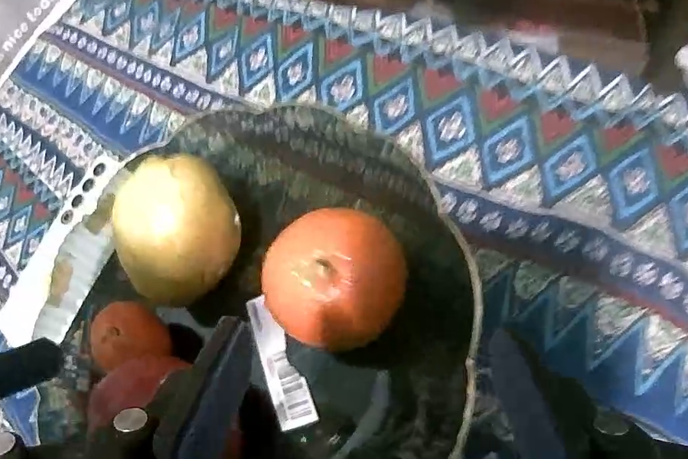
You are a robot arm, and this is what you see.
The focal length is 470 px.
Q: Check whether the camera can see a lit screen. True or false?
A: false
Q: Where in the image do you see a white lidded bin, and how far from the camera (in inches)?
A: I don't see a white lidded bin.
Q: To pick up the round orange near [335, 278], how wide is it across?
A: roughly 2.4 inches
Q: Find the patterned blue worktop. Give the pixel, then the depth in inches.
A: [657, 205], 7.8 inches
